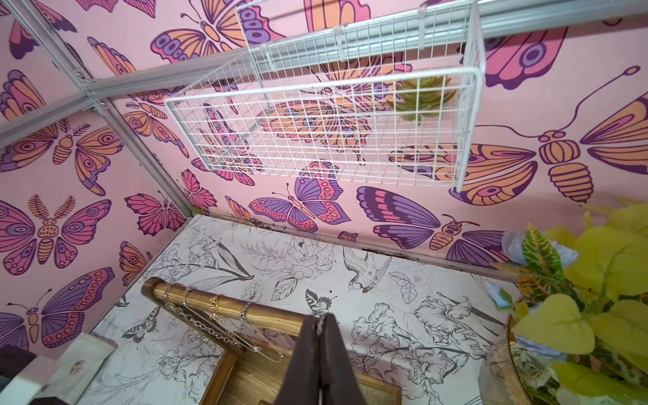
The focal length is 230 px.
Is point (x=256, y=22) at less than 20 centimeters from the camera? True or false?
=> False.
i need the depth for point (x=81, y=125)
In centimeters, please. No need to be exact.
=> It's roughly 56 centimeters from the lens.
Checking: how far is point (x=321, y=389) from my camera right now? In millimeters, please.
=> Its depth is about 68 millimeters.
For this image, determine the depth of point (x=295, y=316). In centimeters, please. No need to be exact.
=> The camera is 21 centimeters from point (x=295, y=316).
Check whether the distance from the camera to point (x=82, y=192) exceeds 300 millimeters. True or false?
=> True.
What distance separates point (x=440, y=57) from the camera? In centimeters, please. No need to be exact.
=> I'd say 27 centimeters.
